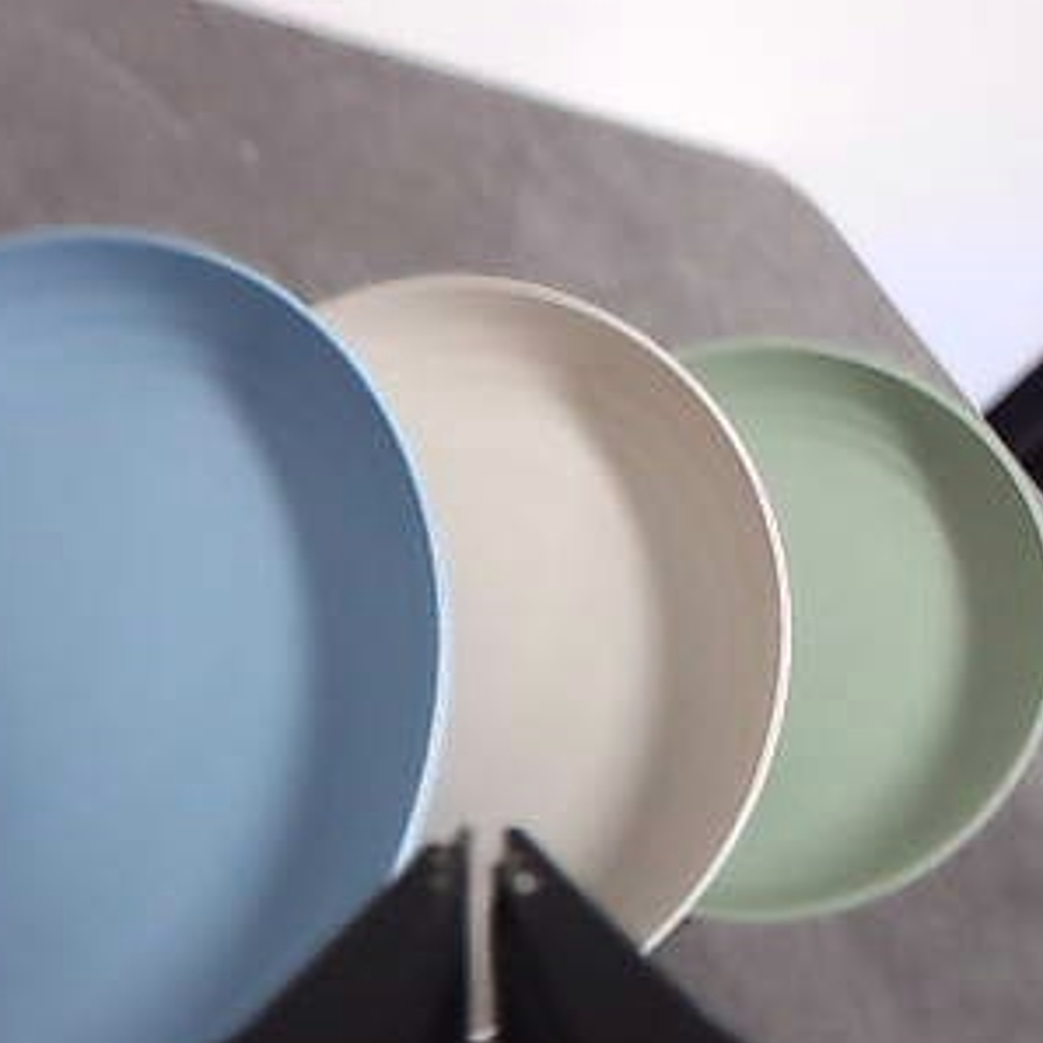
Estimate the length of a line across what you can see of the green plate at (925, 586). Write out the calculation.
Physical size ≈ 17.7 cm
Edge pixels: (869, 361), (886, 889)
Apparent size = √((886 − 869)² + (889 − 361)²) = 528 px
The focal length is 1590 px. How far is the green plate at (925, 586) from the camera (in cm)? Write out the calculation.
Distance = focal length × physical size / apparent size = 1590 × 17.7 / 528 = 53.3 cm
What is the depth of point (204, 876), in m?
0.33
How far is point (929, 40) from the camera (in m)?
1.10
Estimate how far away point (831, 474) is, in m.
0.55
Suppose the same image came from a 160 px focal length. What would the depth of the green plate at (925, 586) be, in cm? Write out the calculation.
Distance = focal length × physical size / apparent size = 160 × 17.7 / 528 = 5.4 cm
